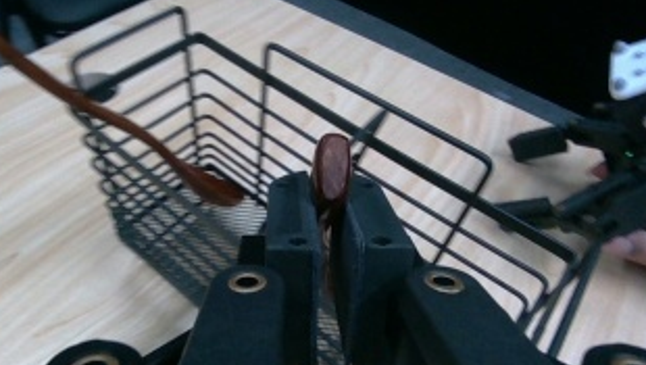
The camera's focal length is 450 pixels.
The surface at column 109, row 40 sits 0.193 metres from the camera.
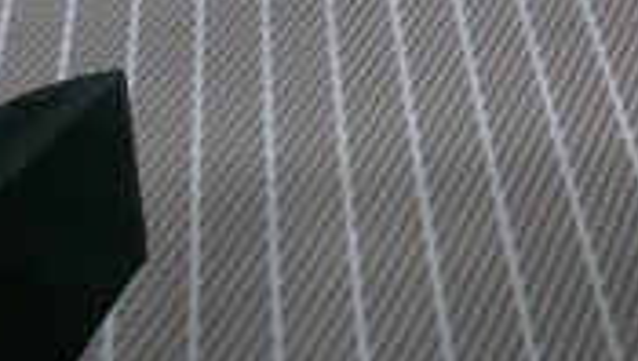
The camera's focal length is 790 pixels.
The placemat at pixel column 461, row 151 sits 0.139 metres from the camera.
